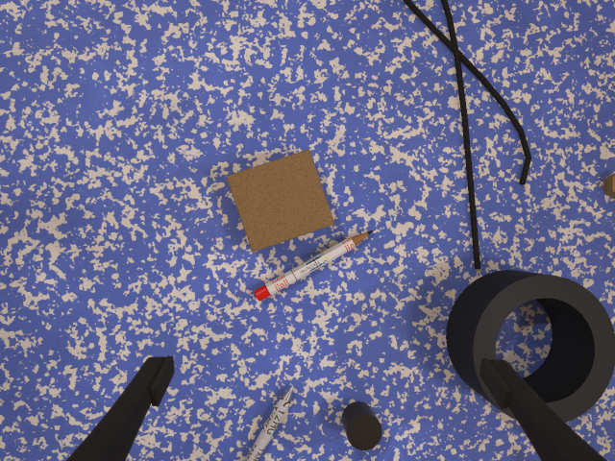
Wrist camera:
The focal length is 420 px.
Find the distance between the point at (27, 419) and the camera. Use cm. 32.5
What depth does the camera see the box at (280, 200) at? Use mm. 317
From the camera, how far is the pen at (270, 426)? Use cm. 33.1
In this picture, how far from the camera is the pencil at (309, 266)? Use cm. 33.5
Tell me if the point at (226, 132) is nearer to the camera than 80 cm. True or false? True
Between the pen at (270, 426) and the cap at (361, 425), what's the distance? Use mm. 71
